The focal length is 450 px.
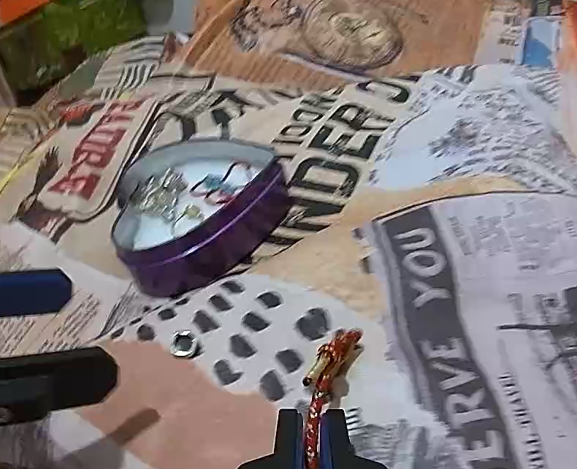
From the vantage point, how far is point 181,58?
1.747 feet

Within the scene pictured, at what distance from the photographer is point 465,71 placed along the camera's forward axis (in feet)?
1.177

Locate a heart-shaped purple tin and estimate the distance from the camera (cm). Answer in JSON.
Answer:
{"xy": [207, 264], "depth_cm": 22.6}

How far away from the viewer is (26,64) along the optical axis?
4.711 ft

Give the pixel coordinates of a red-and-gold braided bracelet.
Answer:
(333,359)

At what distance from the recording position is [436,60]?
1.725 ft

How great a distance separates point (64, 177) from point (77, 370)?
0.834ft

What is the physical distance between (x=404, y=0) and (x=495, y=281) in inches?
22.58

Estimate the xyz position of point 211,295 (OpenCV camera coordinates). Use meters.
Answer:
(-0.031, 0.024, 0.180)

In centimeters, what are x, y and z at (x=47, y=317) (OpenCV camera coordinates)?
(-13.8, 4.2, 22.8)

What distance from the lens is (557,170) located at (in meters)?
0.223

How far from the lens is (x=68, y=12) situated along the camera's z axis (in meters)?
1.300

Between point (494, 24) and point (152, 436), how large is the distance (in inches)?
27.65

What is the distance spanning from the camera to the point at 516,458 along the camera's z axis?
0.378 feet

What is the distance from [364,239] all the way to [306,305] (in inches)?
1.78

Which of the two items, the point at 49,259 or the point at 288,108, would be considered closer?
the point at 49,259

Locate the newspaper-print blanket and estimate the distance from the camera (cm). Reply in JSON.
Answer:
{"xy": [572, 284], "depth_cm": 17.8}

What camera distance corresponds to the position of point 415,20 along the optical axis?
572 millimetres

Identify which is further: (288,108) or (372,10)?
(372,10)

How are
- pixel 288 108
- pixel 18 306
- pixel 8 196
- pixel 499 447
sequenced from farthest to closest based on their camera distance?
pixel 8 196, pixel 288 108, pixel 18 306, pixel 499 447

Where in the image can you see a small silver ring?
[183, 342]
